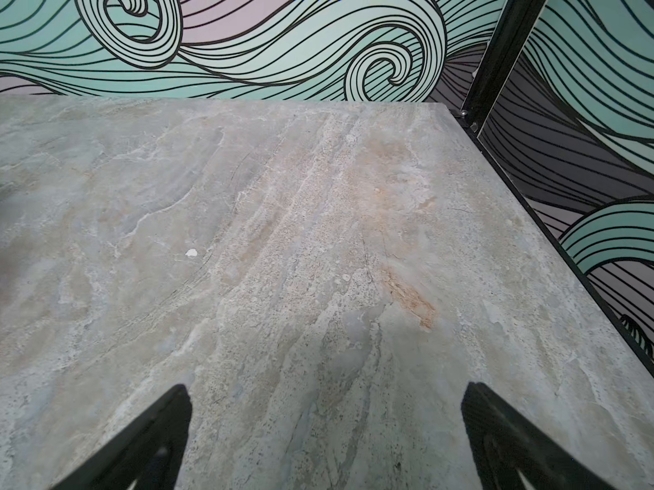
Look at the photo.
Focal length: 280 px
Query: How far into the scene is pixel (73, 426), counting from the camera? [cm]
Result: 14.6
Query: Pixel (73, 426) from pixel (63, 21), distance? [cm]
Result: 42.2
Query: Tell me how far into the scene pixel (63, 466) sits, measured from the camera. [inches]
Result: 5.4
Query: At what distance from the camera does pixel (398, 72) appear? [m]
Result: 0.402
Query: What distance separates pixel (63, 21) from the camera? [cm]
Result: 32.4
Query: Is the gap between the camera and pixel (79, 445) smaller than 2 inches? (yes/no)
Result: no
